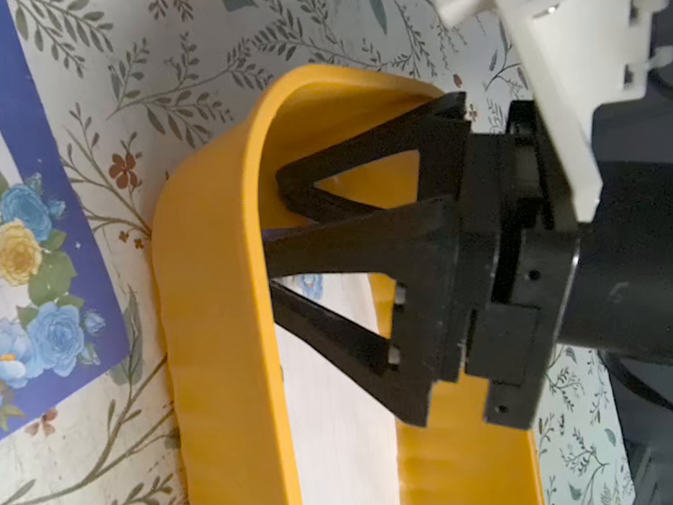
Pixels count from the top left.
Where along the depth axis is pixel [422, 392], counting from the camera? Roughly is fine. Roughly 19 cm
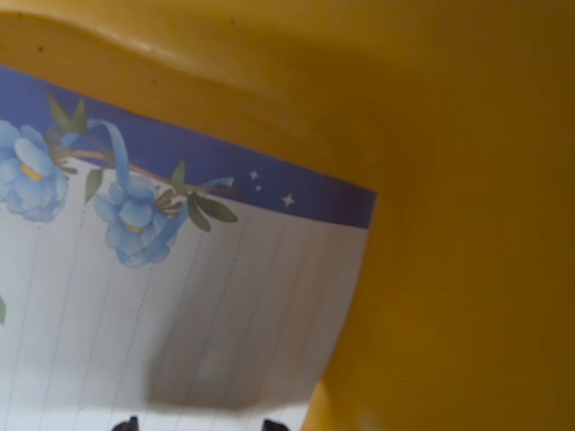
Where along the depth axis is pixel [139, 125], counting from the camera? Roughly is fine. Roughly 8 cm
